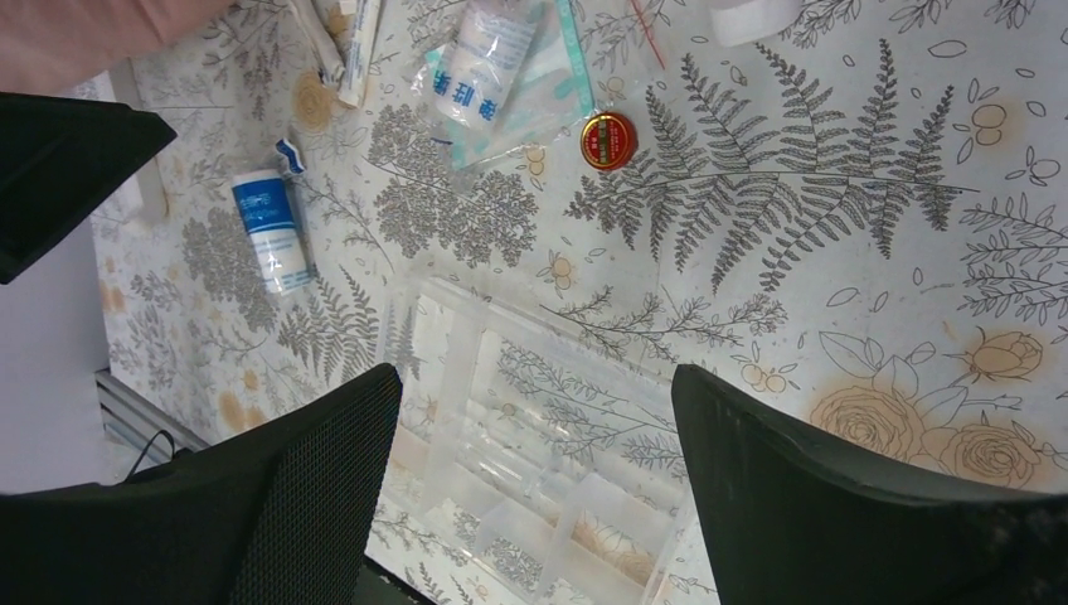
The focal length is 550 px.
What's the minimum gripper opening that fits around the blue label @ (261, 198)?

From the image, the width of the blue label @ (261, 198) is estimated at 3 cm.

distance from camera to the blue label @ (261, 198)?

The blue label @ (261, 198) sits 36 cm from the camera.

